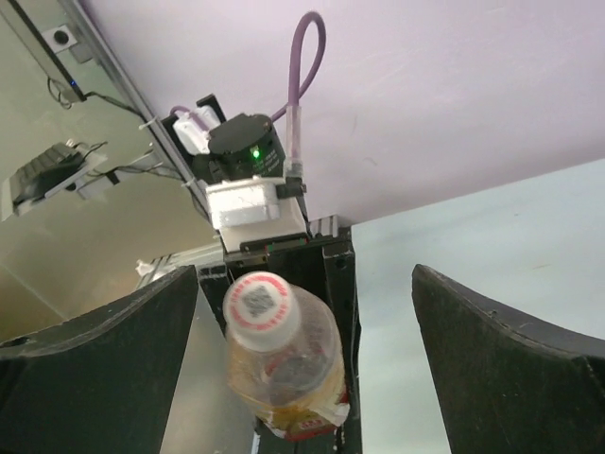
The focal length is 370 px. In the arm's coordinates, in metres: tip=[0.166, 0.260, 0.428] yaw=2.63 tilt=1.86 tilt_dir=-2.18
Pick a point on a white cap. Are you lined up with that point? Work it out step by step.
White cap: pixel (261, 311)
Going straight down, the gripper lands: below the picture
Offset right in the picture ≈ -0.025 m
Offset up in the picture ≈ -0.001 m
Picture right, in the arm's axes = (cos(yaw), sin(yaw)) = (cos(2.63), sin(2.63)) = (-0.872, 0.490)
Picture up, in the arm's axes = (-sin(yaw), cos(yaw)) = (-0.490, -0.872)
Move = offset right × picture right + offset up × picture up = -0.025 × (-0.872, 0.490) + (-0.001) × (-0.490, -0.872) = (0.022, -0.011) m
Goal = tip + move = (0.166, 0.260) + (0.022, -0.011) = (0.188, 0.249) m
Distance to move = √(0.022² + (-0.011)²) = 0.025 m
Lined up (within 0.02 m)? 0.025 ≥ 0.02, so no
